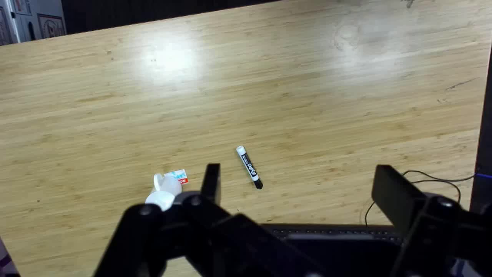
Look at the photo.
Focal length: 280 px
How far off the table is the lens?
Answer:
Around 0.623 metres.
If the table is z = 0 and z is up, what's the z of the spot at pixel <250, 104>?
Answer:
Around 0.000 metres.
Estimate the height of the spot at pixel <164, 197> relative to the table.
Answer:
Around 0.073 metres.
